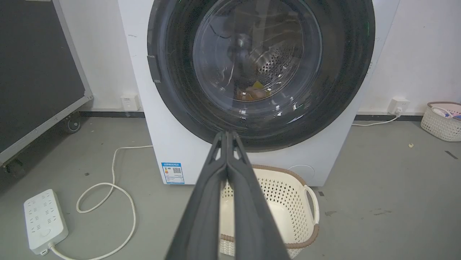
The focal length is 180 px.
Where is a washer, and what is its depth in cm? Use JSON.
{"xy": [253, 67], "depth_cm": 46.3}
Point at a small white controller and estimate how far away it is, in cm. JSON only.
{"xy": [45, 223], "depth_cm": 53.0}
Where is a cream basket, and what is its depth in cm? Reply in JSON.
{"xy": [285, 189], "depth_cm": 58.7}
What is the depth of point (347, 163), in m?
0.809
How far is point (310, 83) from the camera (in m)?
0.431
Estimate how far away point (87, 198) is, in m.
0.645
